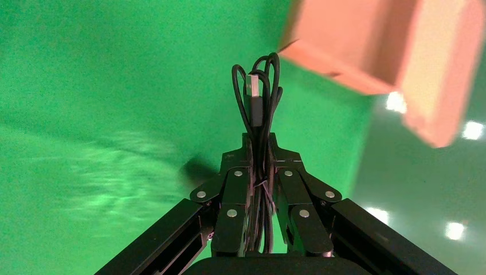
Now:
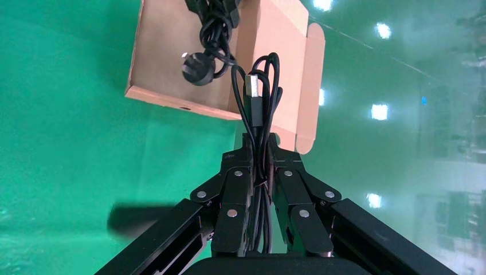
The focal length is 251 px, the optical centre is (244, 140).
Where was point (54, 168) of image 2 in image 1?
[211, 114]
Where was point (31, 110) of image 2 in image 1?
[201, 56]
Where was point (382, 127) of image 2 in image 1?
out of view
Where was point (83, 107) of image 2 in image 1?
[241, 60]
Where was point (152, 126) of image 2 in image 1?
[295, 89]
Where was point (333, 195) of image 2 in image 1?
on the gripper
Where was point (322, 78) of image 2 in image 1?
[475, 64]
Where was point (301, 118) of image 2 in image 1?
[442, 108]
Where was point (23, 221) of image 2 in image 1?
[182, 157]
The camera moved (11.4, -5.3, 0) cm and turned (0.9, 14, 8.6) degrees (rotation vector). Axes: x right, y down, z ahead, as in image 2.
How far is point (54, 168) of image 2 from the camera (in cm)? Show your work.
In image 1: (211, 114)
Lens distortion: small
Without the rotation = (211, 114) rotated by (-0.9, -14, -8.6) degrees = (142, 127)
Disparity in x = 142 - 54 = 88 px
Pixels from centre = 142 - 244 = -102 px
Depth = (focal length * move right - pixels from centre * move ahead) / disparity = (251 * 11.4 - (-102) * 0) / 88 = (2861.4 - 0) / 88 = 2861.4 / 88 = 32.5 cm
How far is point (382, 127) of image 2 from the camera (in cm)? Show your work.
In image 1: out of view, so can't triangulate
Depth by eye ~ 71.2 cm
